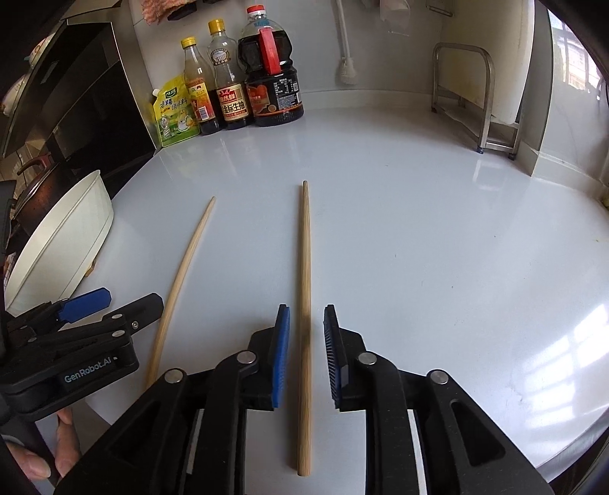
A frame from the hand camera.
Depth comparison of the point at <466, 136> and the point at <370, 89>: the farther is the point at <370, 89>.
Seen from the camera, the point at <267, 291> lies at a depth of 159 millimetres.
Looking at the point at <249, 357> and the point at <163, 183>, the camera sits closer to the point at <249, 357>.
